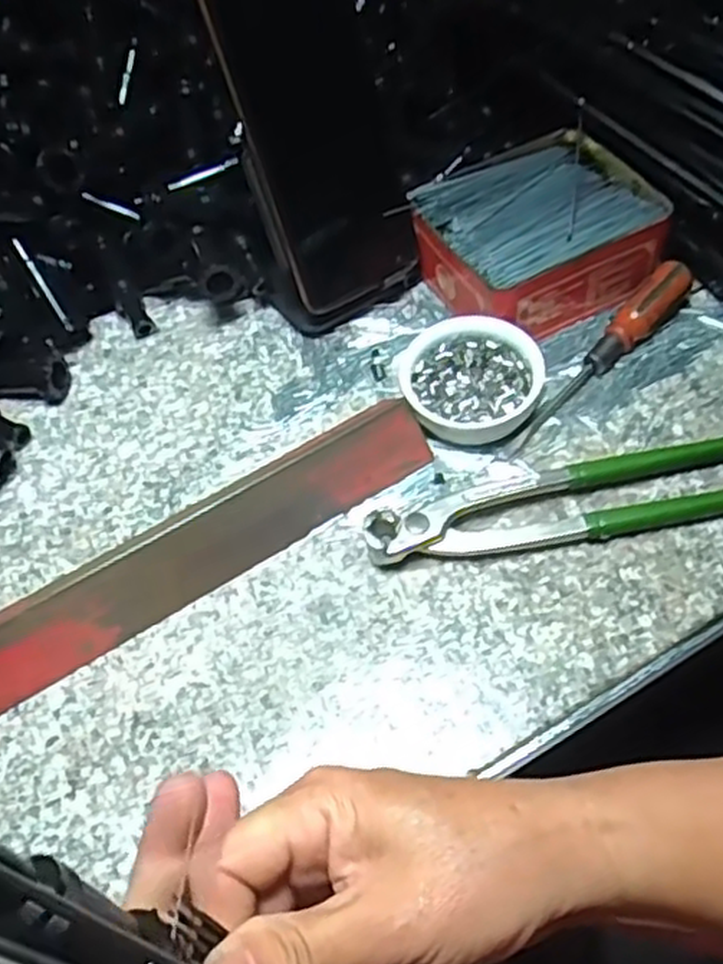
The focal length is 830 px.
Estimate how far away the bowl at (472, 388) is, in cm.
43.5
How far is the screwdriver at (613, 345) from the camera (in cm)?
44.2
